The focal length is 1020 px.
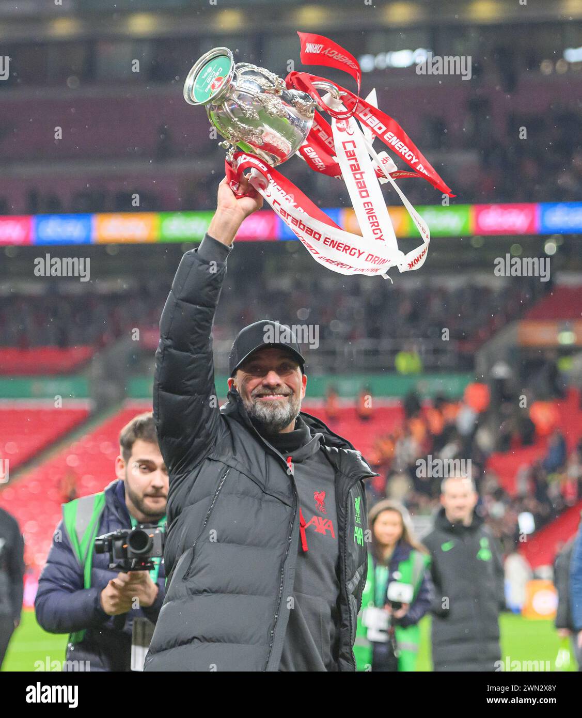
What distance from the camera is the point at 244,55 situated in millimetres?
20344

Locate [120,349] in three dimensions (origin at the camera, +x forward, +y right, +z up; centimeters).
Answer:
(1758, -294, 16)

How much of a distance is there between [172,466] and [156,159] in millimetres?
18114

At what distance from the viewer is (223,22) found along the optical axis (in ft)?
64.3

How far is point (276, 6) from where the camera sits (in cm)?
1880

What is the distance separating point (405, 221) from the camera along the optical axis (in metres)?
15.7

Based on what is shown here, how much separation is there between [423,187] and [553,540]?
24.1 feet

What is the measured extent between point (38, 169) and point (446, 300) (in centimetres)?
852

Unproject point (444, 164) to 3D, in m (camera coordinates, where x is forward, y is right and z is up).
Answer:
(18.73, 2.83, 3.59)

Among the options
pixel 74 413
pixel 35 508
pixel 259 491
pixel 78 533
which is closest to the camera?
pixel 259 491

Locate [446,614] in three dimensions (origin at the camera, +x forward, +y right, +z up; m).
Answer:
(4.75, 0.72, -1.19)

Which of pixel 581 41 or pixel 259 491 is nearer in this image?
pixel 259 491

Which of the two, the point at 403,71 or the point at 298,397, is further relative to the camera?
the point at 403,71

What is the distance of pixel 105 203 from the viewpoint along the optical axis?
18.2 metres

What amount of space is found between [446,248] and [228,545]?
16899mm

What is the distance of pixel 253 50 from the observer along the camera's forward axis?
20391 mm

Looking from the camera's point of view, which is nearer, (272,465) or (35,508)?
(272,465)

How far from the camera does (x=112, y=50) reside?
21.2 metres

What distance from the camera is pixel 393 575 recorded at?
464cm

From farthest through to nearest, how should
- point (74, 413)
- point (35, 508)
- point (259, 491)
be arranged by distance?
point (74, 413), point (35, 508), point (259, 491)

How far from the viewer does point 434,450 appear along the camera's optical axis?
13.2 m

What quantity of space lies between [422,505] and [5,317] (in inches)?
396

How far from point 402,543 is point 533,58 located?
17.0m
